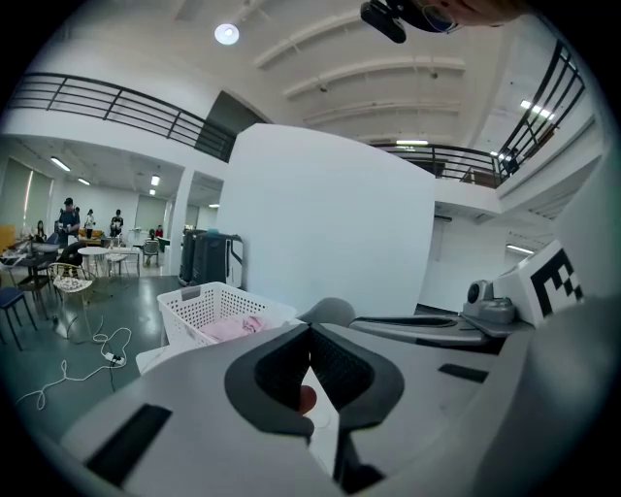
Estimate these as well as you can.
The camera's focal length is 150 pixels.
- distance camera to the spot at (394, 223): 1.3 metres
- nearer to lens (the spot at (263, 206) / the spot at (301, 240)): The spot at (301, 240)
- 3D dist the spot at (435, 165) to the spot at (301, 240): 3.0 metres
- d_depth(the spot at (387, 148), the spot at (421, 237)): 1.5 metres
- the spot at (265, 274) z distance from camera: 2.2 metres
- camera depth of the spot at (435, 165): 2.1 metres
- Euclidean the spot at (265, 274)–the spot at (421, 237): 2.1 metres
